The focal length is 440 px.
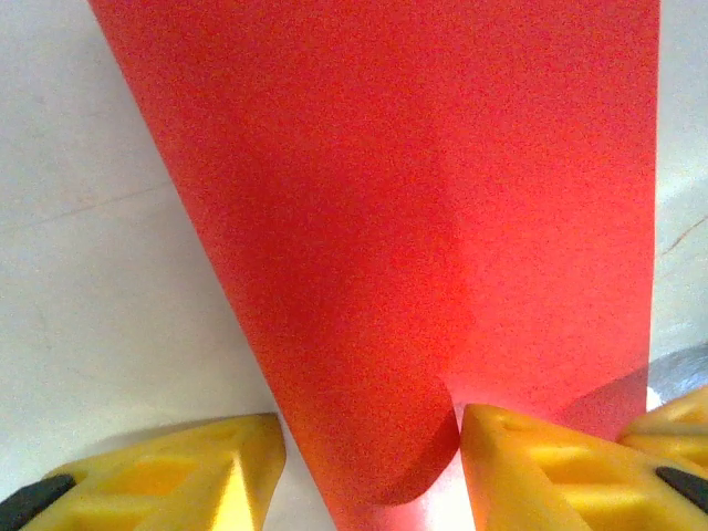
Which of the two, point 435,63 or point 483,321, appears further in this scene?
point 483,321

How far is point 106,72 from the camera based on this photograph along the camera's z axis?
2.40 inches

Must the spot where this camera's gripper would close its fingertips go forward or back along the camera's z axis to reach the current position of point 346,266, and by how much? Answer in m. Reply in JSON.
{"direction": "back", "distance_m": 0.018}

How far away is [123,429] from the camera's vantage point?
82 mm

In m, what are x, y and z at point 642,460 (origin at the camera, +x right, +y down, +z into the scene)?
(0.044, 0.030, 0.066)

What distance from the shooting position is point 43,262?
0.068 m

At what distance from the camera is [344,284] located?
77 millimetres

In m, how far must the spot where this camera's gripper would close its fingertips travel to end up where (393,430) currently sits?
0.007

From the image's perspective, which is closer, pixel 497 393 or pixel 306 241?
pixel 306 241

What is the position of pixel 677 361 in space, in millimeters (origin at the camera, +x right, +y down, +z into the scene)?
(91, 27, 121)

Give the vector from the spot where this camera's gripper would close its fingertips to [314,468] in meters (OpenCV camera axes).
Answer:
(-0.010, 0.010, 0.002)

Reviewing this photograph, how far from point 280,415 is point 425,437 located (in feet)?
0.105

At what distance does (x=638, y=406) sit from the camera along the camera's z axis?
12.3 cm

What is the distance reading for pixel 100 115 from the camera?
0.063 meters

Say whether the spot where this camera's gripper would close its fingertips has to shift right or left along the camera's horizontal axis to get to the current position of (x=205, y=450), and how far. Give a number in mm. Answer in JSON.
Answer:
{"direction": "left", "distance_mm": 26}

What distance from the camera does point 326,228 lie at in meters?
0.072

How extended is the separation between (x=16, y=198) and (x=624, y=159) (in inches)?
4.30

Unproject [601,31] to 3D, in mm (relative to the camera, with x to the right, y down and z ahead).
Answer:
(44, -41, 76)

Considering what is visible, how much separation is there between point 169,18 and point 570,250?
3.31 inches

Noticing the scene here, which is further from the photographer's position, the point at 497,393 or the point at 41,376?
the point at 497,393

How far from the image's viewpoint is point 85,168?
0.065 metres

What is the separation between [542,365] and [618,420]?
42 millimetres

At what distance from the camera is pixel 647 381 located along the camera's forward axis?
0.396 feet

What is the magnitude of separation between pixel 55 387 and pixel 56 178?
0.122 feet

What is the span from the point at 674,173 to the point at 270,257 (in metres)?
0.090
